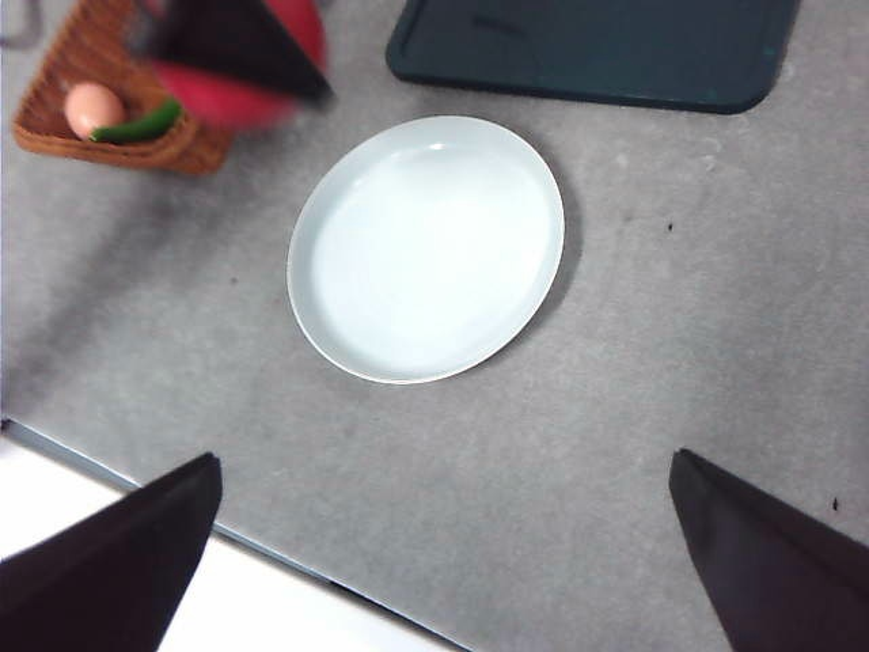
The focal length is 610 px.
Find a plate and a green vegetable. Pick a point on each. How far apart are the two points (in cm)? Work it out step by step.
Plate: at (428, 247), depth ~ 40.1 cm
Green vegetable: at (137, 125), depth ~ 46.2 cm
Difference in the image plane ~ 24.1 cm
Depth difference = 46.2 - 40.1 = 6.1 cm
Total distance = sqrt(difference in the image plane**2 + depth difference**2) = sqrt(24.1**2 + 6.1**2) = 24.9 cm
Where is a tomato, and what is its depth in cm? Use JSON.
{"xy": [224, 95], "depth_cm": 26.9}
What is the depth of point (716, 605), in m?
0.106
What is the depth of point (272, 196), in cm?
46.4
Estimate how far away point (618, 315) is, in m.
0.348
